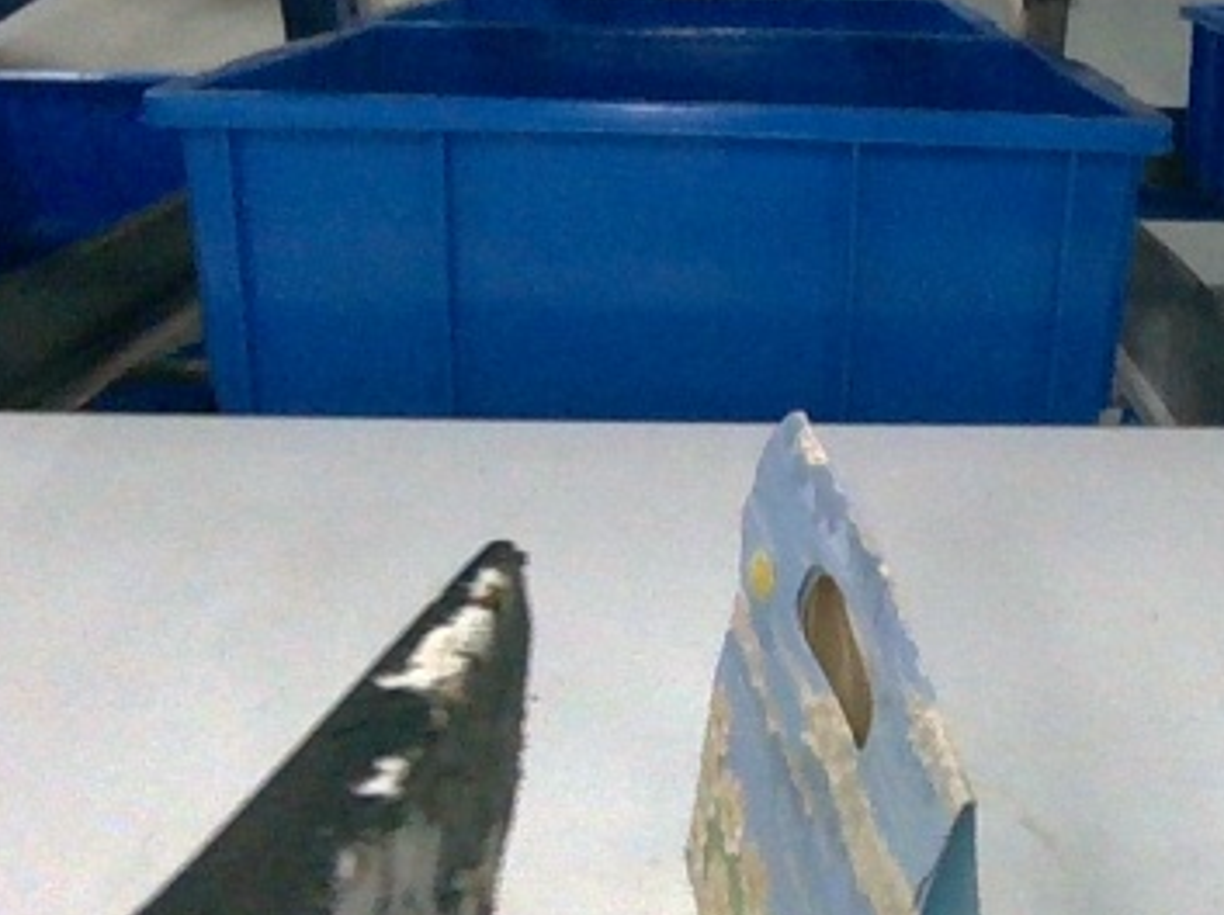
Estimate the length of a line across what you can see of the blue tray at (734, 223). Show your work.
Real span ≈ 43.2 cm
Edge pixels: (197, 215), (1133, 230)
Span in the image = √((1133 − 197)² + (230 − 215)²) = 936 px
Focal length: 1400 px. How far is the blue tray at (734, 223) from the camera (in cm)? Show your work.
Distance = focal length × real span / span in the image = 1400 × 43.2 / 936 = 64.6 cm
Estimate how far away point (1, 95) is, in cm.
140.7
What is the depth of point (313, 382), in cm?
66.6
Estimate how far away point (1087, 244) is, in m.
0.651
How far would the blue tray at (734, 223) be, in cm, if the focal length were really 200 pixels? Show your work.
Distance = focal length × real span / span in the image = 200 × 43.2 / 936 = 9.2 cm
